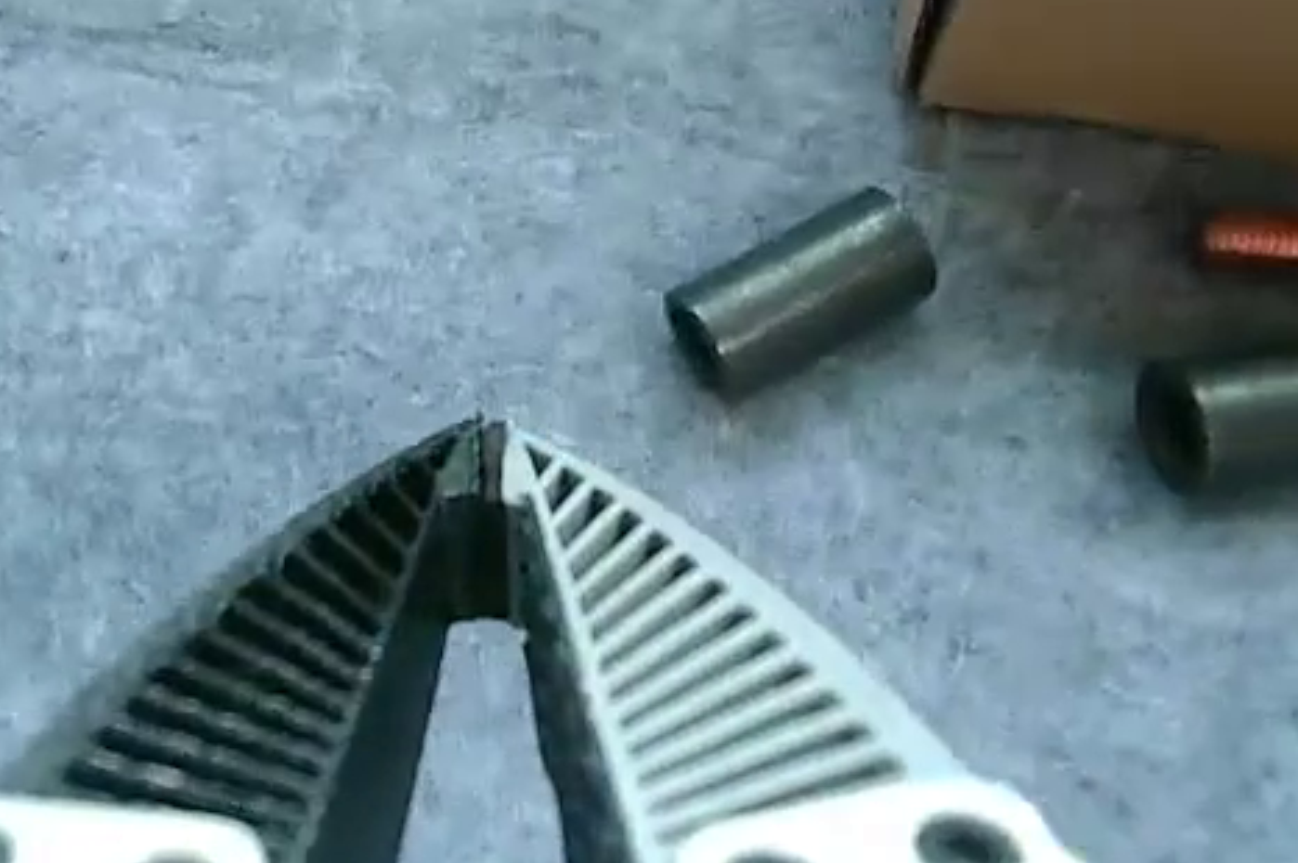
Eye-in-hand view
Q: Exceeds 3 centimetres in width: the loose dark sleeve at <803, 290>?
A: no
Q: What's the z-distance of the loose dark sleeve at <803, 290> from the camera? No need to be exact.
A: 17 centimetres
